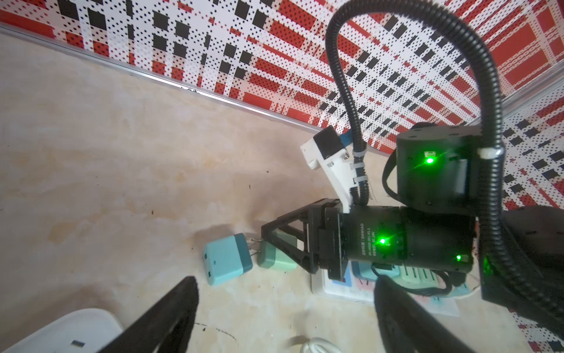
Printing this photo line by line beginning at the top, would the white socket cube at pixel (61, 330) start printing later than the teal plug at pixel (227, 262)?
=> yes
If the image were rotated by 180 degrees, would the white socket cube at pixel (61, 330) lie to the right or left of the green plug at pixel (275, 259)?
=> right
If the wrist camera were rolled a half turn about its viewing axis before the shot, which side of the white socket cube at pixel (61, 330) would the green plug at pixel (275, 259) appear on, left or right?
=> left
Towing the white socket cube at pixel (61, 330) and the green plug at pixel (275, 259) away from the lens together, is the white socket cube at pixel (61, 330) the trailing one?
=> yes
